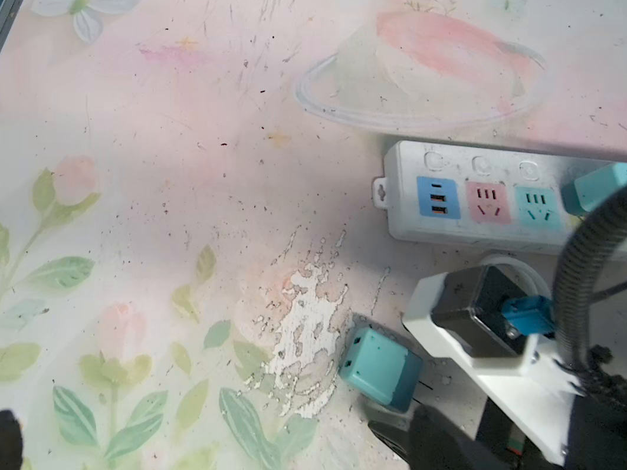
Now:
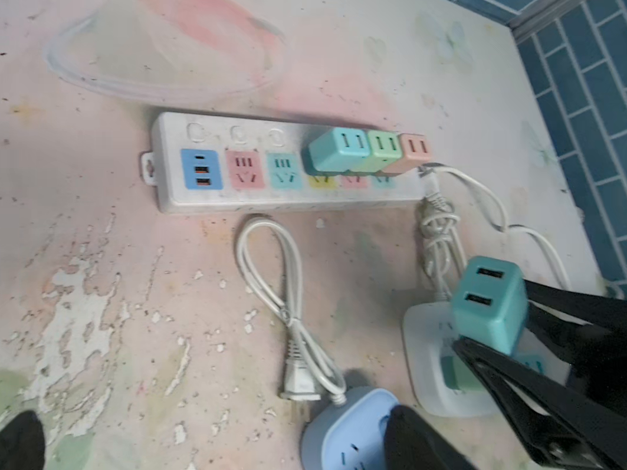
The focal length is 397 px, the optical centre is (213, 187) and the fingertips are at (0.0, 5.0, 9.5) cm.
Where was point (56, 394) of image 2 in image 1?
[289, 376]
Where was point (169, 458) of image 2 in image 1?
out of view
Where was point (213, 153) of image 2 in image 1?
[452, 183]
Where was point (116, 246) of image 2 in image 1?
[345, 259]
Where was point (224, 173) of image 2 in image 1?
[462, 204]
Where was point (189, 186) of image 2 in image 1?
[423, 213]
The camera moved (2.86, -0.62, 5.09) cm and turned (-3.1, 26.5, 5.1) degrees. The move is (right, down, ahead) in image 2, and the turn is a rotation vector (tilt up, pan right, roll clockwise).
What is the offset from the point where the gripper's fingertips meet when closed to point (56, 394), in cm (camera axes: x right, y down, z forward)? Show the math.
Same point in image 1: (289, 376)
Lens distortion: small
Without the rotation = (289, 376) rotated by (3.1, -26.5, -5.1) degrees = (118, 353)
Shift in x = 118 − 56 = 62 px
Pixels from centre = 118 − 213 = -95 px
Depth = (focal length × move right − pixels from centre × move ahead) ÷ shift = (397 × 2.86 − (-95) × 5.09) ÷ 62 = (1135.42 − (-483.55)) ÷ 62 = 1618.97 ÷ 62 = 26.1 cm
Right of the camera ≈ -10.3 cm
Down from the camera ≈ 12.7 cm
Offset = (right, down, depth) − fingertips = (-10.3, 12.7, 26.1) − (0.0, 5.0, 9.5) = (-10.3, 7.7, 16.6) cm
Would the fingertips close on that exact spot? no
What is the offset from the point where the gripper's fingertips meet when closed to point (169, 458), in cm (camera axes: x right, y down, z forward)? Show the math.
Same point in image 1: out of view, so can't triangulate
Estimated depth ≈ 27.9 cm
Right of the camera ≈ -3.1 cm
Down from the camera ≈ 17.7 cm
Offset = (right, down, depth) − fingertips = (-3.1, 17.7, 27.9) − (0.0, 5.0, 9.5) = (-3.1, 12.7, 18.4) cm
Would the fingertips close on that exact spot? no
